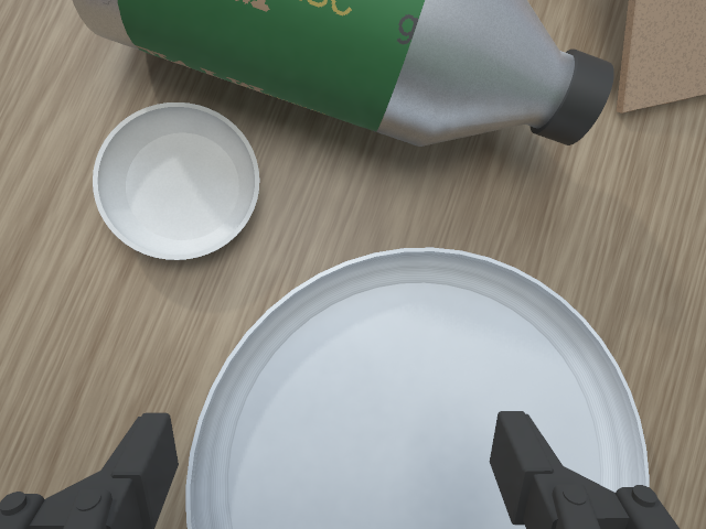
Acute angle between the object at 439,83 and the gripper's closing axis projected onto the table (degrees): 17 degrees
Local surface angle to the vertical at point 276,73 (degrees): 15 degrees
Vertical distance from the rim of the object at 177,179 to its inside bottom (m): 0.009m
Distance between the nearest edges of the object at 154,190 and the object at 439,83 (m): 0.012m
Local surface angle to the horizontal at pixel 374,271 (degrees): 36 degrees
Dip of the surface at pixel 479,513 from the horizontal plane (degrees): 0 degrees
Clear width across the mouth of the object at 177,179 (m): 0.055m
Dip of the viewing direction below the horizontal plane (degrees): 81 degrees
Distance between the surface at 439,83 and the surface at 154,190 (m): 0.110m
